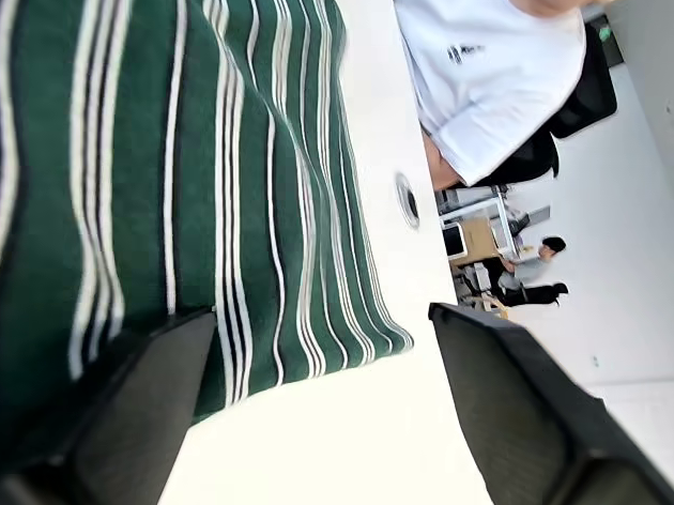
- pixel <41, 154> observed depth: 7.2 cm
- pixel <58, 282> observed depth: 7.1 cm
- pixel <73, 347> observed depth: 7.1 cm
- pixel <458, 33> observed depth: 70.9 cm
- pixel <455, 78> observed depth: 72.5 cm
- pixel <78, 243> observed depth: 7.6 cm
